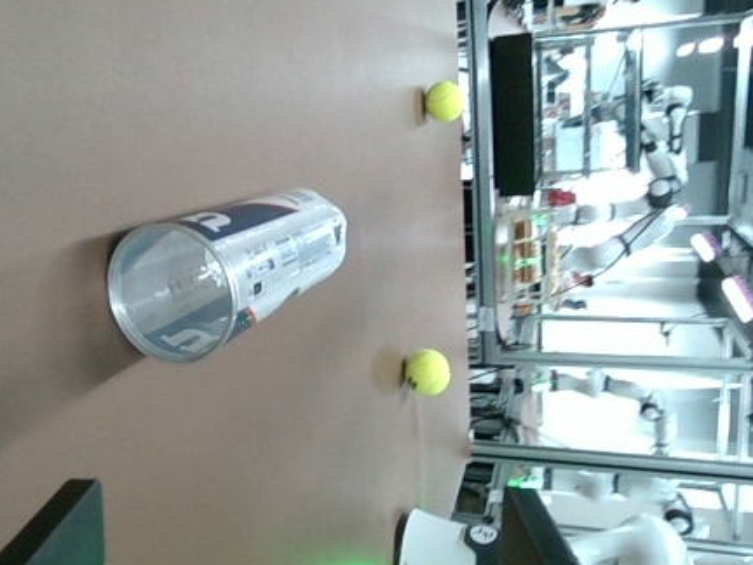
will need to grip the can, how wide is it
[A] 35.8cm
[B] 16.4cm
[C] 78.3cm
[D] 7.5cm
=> [D] 7.5cm
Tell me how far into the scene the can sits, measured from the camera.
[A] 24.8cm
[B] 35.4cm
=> [B] 35.4cm
